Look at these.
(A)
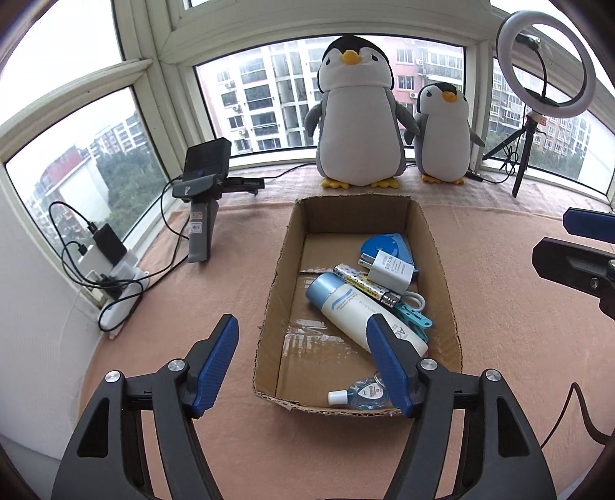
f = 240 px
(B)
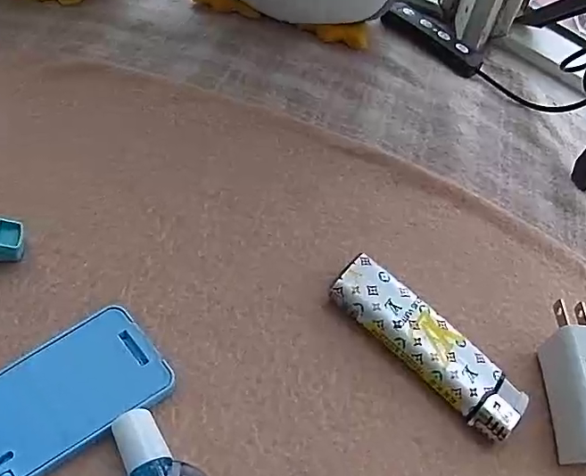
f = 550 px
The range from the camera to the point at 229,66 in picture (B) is 27.8cm.
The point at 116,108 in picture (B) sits 24.0cm from the camera.
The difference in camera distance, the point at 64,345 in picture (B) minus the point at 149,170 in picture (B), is -5.8cm.
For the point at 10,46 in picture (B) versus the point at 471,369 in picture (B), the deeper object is the point at 10,46 in picture (B).
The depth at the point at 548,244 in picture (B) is 24.5cm.
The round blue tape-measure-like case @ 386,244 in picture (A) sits 29.5cm from the camera.
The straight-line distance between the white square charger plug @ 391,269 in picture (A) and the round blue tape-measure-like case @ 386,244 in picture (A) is 6.0cm.
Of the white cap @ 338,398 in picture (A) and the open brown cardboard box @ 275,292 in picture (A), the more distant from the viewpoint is the open brown cardboard box.
